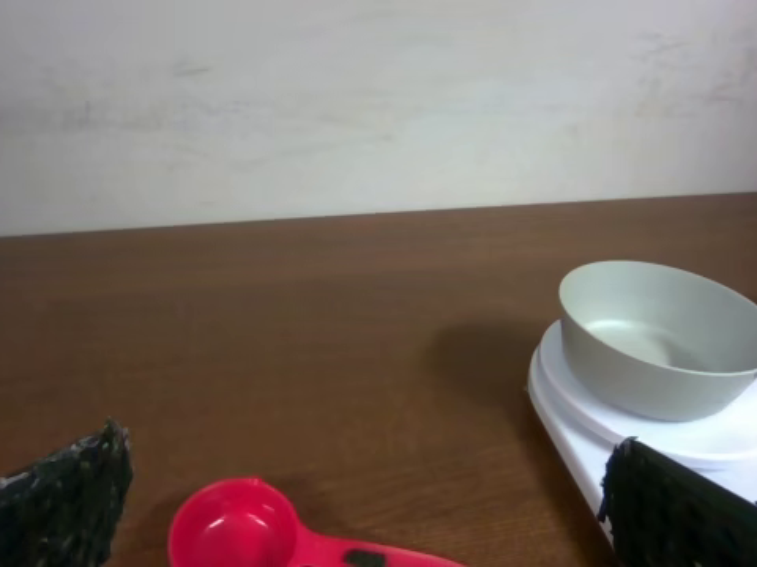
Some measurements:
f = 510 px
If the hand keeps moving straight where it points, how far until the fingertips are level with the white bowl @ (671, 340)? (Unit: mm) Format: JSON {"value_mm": 223}
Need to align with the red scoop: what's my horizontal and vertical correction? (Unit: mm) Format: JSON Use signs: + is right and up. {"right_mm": -69, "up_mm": -149}
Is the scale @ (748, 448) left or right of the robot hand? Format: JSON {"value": "right"}
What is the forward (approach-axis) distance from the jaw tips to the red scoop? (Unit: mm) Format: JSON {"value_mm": 105}
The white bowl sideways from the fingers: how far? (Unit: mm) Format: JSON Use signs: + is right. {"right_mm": 200}
